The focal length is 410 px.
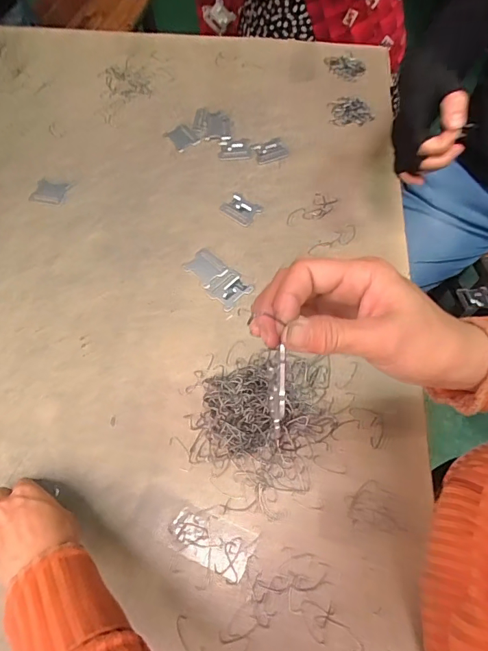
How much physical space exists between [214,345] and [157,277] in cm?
12.7

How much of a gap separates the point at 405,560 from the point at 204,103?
27.85 inches

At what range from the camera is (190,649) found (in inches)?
14.92

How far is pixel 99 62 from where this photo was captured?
2.425 feet

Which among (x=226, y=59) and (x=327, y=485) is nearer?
(x=327, y=485)

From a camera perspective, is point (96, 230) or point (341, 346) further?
point (96, 230)

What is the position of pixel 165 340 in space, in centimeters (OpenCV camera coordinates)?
(-9.7, 1.8, 51.1)

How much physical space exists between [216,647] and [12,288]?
0.470 meters

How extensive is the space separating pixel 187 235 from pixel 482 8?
1.740ft

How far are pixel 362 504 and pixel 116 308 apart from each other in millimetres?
368

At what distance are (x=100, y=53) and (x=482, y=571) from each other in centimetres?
90.2

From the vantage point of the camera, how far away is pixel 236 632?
1.260ft

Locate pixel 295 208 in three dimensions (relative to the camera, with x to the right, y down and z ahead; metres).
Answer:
(0.074, -0.170, 0.603)

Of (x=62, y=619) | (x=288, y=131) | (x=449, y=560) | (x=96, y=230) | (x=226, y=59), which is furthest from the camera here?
(x=226, y=59)

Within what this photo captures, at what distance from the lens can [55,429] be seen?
464mm

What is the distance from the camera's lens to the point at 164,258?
0.564 m

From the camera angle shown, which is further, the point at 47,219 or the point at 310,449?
the point at 47,219

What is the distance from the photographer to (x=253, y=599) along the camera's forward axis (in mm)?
395

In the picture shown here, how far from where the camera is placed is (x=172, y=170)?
634 mm

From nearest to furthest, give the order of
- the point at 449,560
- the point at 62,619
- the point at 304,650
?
1. the point at 62,619
2. the point at 449,560
3. the point at 304,650

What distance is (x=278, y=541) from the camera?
1.365 ft

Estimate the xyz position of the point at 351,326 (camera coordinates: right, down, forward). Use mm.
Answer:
(56, 1, 214)

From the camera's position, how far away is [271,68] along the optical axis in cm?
74.3
